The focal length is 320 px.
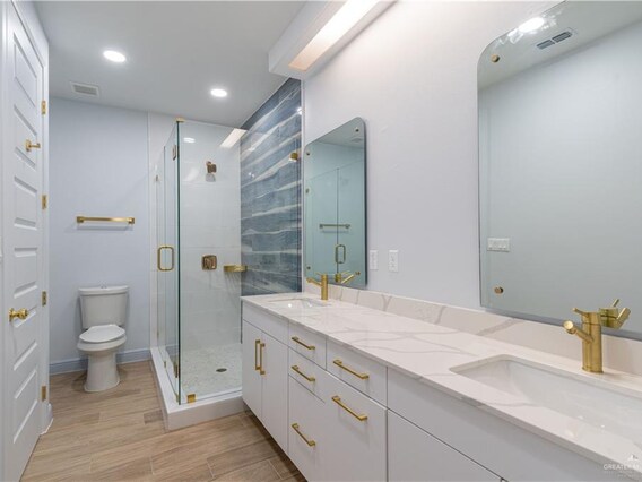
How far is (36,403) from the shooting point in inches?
73.7

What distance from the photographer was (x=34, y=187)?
185 cm

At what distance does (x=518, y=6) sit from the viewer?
1191 mm

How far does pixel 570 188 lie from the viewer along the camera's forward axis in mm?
1065

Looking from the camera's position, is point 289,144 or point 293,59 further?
point 289,144

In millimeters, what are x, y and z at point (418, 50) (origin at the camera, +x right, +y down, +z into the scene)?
(471, -923, 1583)

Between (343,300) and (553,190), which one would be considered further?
(343,300)

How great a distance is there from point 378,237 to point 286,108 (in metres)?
1.62

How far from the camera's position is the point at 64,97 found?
9.87 ft

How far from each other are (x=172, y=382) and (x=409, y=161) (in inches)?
93.6

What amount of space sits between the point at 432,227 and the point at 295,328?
31.9 inches

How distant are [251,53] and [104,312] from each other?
8.84 feet

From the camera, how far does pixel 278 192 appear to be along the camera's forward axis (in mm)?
2845

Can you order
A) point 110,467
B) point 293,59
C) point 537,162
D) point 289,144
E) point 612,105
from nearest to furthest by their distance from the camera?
point 612,105 < point 537,162 < point 110,467 < point 293,59 < point 289,144

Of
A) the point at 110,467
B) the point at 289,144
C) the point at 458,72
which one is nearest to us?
the point at 458,72

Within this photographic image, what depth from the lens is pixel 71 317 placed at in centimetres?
304

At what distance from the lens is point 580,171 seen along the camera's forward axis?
104 centimetres

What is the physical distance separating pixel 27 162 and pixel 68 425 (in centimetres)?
173

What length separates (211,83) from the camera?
2.79 meters

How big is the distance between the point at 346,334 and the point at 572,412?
712 millimetres

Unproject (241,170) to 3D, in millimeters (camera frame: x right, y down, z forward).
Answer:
(-735, -648, 2918)

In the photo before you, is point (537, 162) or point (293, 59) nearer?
point (537, 162)

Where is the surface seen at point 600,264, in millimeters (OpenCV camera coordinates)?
(832, 69, 999)
